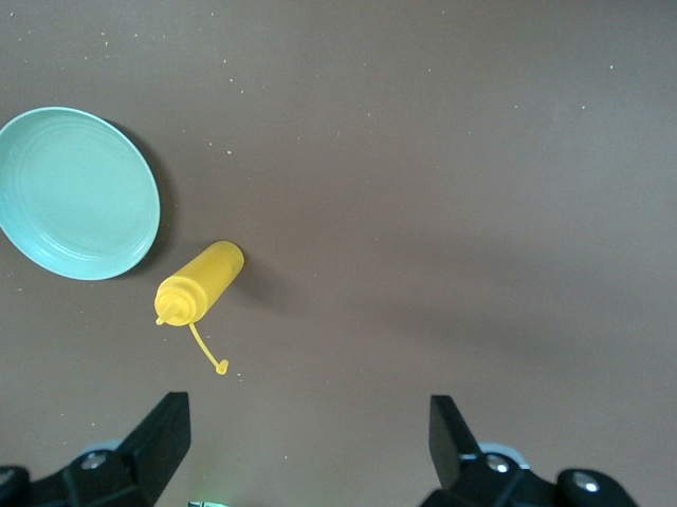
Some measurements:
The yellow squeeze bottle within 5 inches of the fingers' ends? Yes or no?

no

